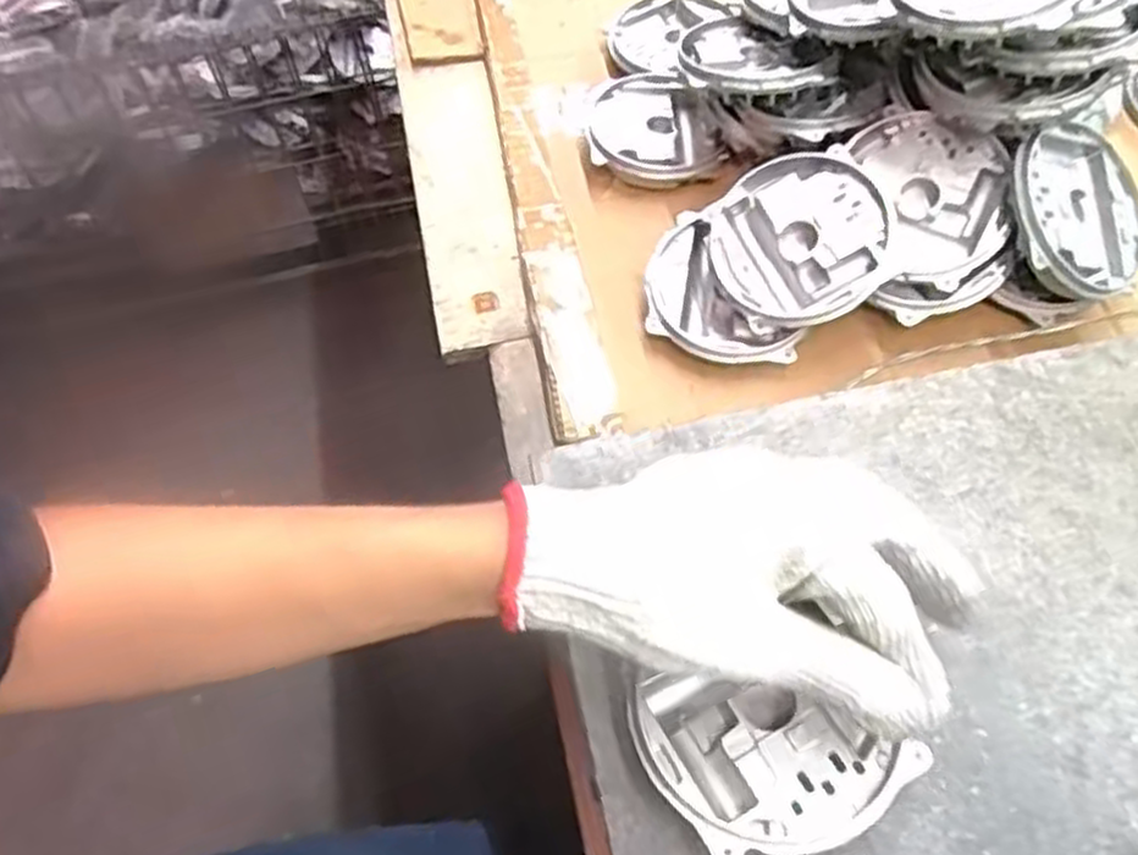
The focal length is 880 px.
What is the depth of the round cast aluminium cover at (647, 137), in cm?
66.3
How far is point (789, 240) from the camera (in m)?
0.534
